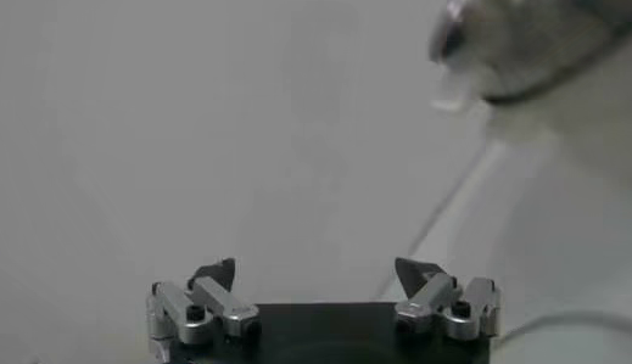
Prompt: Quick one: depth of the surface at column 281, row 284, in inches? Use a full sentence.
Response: The camera is separated from the surface at column 281, row 284 by 29.9 inches.

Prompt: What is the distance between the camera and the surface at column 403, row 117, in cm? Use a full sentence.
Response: The distance between the lens and the surface at column 403, row 117 is 70.0 centimetres.

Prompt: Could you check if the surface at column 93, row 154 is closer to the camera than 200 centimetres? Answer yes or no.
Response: yes

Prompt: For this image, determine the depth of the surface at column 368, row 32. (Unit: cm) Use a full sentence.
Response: In camera coordinates, the surface at column 368, row 32 has a depth of 66.9 centimetres.

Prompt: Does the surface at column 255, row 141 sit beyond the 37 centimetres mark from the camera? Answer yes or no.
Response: yes

